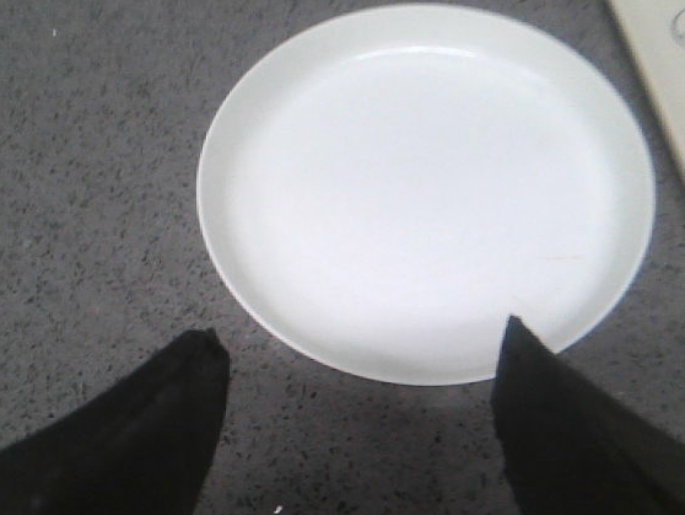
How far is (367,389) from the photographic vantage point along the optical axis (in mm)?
228

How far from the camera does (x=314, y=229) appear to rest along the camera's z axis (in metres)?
0.26

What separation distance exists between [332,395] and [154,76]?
19.1 cm

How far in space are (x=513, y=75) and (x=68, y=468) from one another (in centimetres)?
26.0

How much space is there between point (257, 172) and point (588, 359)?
6.23 inches

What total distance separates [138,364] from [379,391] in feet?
0.31

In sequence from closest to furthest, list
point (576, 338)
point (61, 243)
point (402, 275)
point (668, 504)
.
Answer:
point (668, 504) → point (576, 338) → point (402, 275) → point (61, 243)

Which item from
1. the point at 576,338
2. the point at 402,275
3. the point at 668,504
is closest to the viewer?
the point at 668,504

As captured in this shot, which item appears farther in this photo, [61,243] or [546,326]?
[61,243]

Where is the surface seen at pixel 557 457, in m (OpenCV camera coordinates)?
(0.032, 0.029, 0.090)

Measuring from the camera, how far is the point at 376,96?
0.953ft

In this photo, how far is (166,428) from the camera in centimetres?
9.1

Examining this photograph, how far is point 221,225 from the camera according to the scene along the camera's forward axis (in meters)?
0.25

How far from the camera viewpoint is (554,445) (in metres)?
0.09

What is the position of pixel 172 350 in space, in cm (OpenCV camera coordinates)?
(-2.9, 1.6, 10.3)

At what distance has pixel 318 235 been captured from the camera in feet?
0.85

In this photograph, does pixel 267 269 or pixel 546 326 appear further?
pixel 267 269

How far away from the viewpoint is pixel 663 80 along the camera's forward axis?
0.909 feet

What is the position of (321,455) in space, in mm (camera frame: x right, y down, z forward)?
(-8, 71, 219)

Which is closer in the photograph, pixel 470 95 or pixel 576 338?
pixel 576 338

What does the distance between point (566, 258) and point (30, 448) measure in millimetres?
212

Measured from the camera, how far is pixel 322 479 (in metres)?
0.21

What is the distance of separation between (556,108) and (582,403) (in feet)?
0.69
